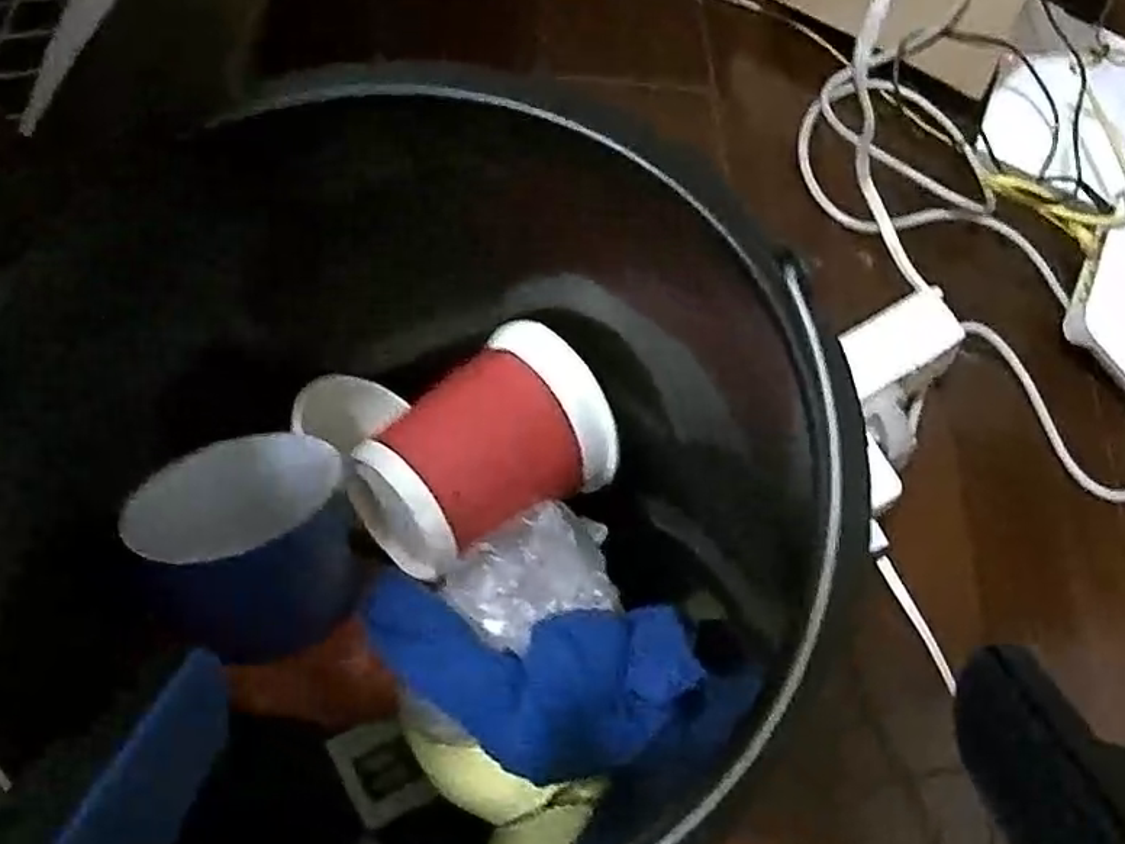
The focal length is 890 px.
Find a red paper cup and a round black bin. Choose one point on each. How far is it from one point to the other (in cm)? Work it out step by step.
Red paper cup: pixel (516, 427), depth ≈ 30.4 cm
Round black bin: pixel (363, 218), depth ≈ 29.5 cm
Gap across the image ≈ 8.9 cm
Depth gap = 30.4 - 29.5 = 0.9 cm
Straight-line distance = √(gap across the image² + depth gap²) = √(8.9² + 0.9²) = 8.9 cm
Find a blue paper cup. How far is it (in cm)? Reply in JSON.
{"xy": [242, 531], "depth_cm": 27.2}
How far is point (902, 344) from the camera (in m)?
0.429
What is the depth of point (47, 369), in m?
0.229
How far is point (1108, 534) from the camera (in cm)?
47.0
